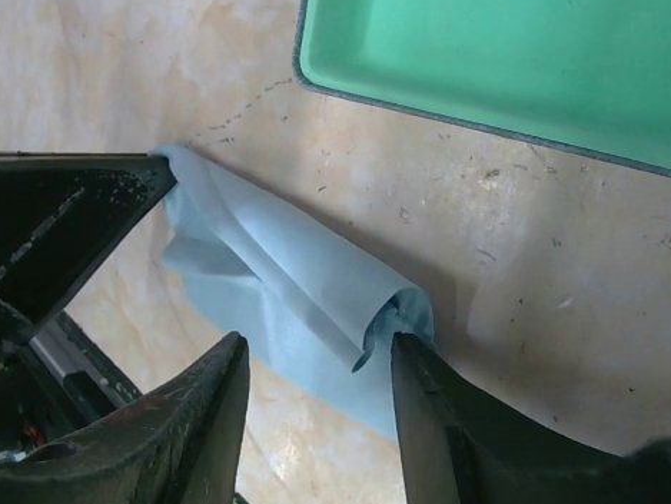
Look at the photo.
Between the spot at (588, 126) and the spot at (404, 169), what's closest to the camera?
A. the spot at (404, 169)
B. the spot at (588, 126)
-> B
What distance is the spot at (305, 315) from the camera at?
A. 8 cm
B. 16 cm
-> B
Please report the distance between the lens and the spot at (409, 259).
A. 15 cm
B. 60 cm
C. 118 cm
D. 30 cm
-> A
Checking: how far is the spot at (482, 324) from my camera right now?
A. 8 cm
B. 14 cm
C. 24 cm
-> B
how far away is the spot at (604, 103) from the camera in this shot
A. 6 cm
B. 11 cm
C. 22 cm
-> B
